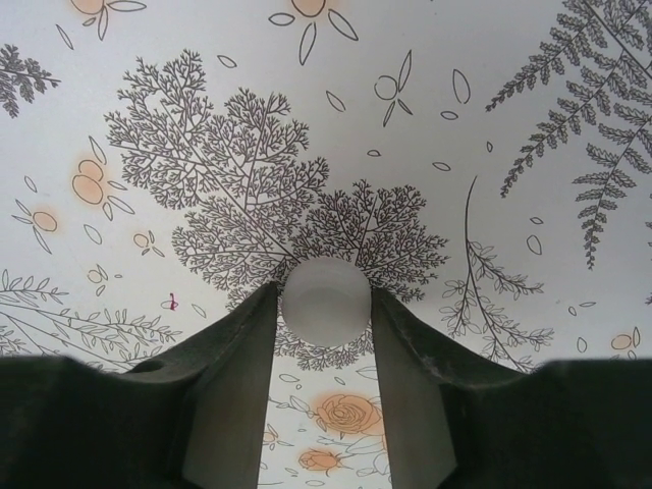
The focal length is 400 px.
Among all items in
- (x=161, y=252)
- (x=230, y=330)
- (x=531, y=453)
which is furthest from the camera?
(x=161, y=252)

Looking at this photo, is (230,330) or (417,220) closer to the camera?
(230,330)

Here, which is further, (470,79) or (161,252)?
(161,252)

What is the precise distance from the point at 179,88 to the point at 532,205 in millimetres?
116

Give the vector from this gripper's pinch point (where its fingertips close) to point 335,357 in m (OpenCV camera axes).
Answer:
(0.005, 0.028, 0.017)

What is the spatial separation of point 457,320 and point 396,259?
3.6 centimetres

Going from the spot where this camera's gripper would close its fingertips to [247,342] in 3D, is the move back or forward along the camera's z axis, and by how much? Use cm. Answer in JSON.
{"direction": "back", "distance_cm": 5.5}

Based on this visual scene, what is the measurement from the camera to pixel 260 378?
0.109 meters

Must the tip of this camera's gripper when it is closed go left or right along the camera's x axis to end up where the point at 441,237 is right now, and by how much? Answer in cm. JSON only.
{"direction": "right", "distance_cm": 4.0}

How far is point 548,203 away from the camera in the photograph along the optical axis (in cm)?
12.8

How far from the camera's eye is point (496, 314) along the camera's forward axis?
0.150 m

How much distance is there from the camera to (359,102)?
11.7 cm

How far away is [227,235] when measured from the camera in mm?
142

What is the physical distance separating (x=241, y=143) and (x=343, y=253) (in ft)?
0.166

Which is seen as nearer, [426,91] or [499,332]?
[426,91]

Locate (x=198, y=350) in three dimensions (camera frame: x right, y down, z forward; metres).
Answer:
(-0.028, 0.023, 0.085)

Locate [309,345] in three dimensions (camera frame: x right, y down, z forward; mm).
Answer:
(-8, 42, 165)

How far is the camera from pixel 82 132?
12.8 cm

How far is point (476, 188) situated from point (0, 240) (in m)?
0.175

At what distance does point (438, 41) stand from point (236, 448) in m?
0.112

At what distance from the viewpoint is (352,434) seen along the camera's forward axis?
190 millimetres

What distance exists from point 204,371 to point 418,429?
3.9cm

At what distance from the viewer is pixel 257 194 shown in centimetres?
13.4

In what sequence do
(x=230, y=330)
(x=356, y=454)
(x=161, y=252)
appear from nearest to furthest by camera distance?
(x=230, y=330) < (x=161, y=252) < (x=356, y=454)

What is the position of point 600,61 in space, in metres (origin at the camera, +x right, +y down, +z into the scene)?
(0.074, -0.049, 0.108)

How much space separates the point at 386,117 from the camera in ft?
0.390

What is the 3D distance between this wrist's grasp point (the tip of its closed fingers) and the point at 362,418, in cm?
7.3
